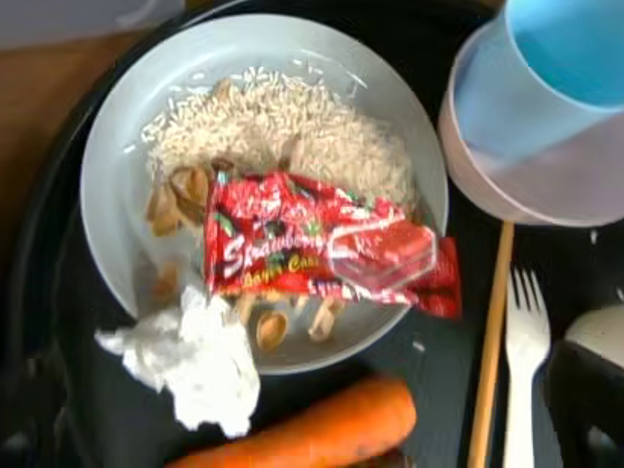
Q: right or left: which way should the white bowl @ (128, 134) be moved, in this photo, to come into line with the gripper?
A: Right.
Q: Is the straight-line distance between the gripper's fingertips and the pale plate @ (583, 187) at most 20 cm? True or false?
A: False.
